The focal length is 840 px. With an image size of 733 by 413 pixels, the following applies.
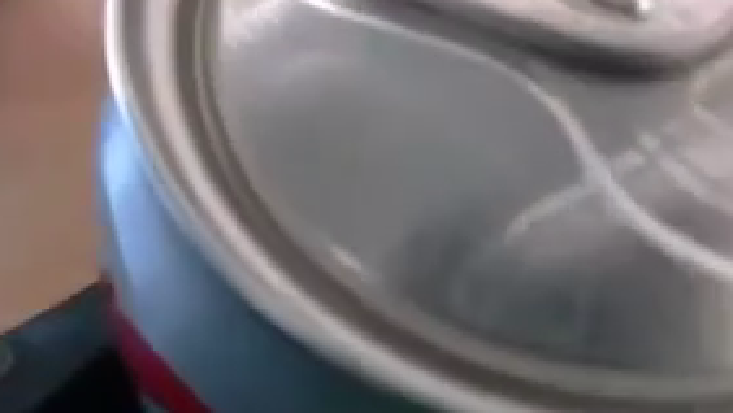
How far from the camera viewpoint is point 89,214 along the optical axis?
24.8 centimetres

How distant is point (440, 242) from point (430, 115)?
10 mm

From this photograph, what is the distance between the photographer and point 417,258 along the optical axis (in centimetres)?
6.2

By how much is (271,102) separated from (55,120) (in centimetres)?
21.6

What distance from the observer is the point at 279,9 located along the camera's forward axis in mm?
71

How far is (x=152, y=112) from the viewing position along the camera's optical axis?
0.066 metres

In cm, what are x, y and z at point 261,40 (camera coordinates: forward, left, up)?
(7.0, 0.9, 1.4)

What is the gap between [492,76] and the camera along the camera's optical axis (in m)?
0.066

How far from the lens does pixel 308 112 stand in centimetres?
6.7

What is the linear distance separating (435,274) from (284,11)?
0.026 m

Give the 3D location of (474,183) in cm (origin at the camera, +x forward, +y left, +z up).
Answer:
(6.4, -0.8, 0.2)

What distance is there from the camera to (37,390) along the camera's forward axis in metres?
0.067

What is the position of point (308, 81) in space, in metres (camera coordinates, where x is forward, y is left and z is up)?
(0.068, 0.005, 0.010)

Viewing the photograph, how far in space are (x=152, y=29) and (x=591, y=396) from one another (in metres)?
0.045

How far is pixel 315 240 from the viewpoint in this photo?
0.062 meters

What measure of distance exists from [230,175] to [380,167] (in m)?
0.011

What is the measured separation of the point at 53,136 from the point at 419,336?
0.226m

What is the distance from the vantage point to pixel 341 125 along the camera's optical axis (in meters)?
0.067
